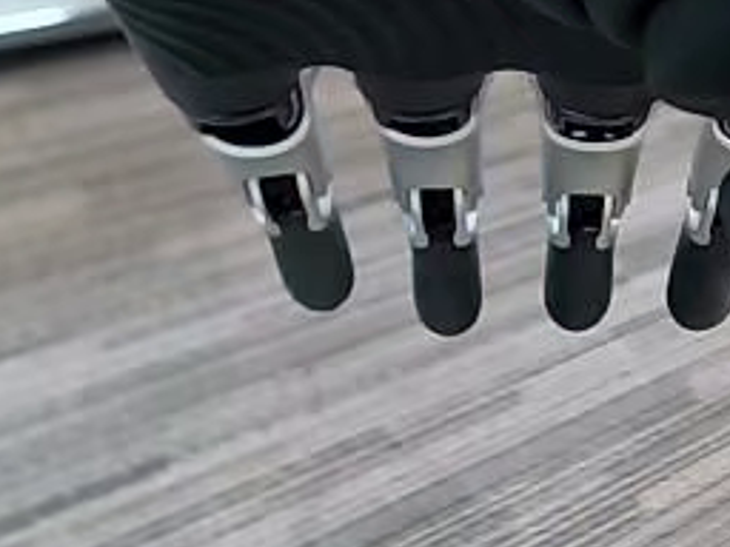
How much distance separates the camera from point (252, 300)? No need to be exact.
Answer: Approx. 663 mm.
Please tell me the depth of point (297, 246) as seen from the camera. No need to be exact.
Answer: Approx. 176 mm.
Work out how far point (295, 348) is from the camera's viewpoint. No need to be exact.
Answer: Approx. 650 mm.
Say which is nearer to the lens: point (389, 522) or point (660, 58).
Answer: Point (660, 58).
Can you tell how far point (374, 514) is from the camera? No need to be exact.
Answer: Approx. 599 mm.
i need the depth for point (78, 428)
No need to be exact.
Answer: Approx. 613 mm.
